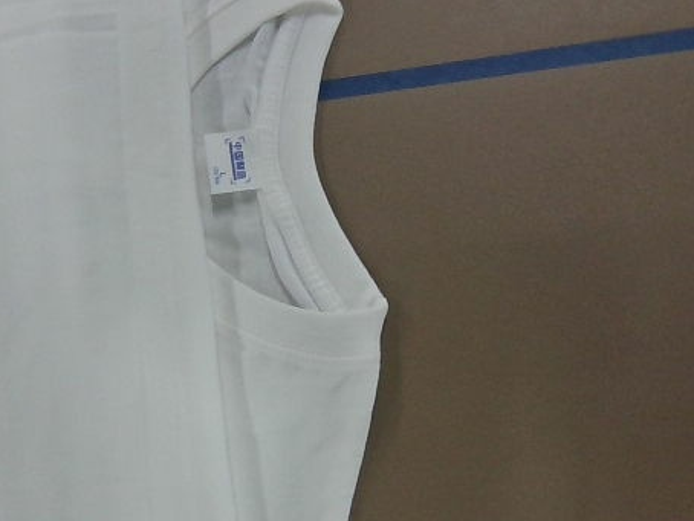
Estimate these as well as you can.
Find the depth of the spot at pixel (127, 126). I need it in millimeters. Around 352 millimetres.
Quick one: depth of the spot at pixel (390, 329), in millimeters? Around 323 millimetres.
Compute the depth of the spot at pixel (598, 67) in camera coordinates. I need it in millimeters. Around 322 millimetres.
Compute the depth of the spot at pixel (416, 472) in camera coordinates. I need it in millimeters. Around 313 millimetres.
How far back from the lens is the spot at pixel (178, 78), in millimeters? Around 350 millimetres.
